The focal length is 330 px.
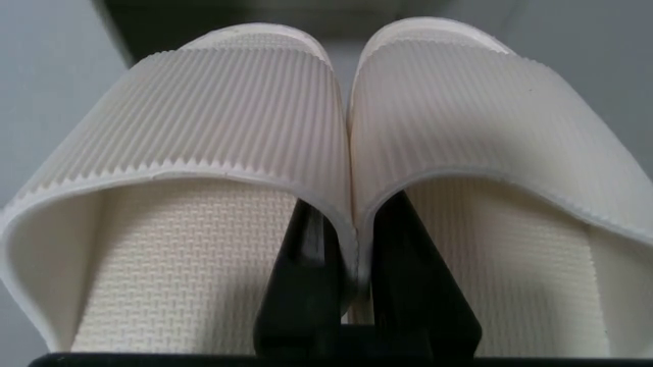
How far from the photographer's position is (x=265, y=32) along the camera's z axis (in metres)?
0.165

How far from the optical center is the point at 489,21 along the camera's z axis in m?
0.218
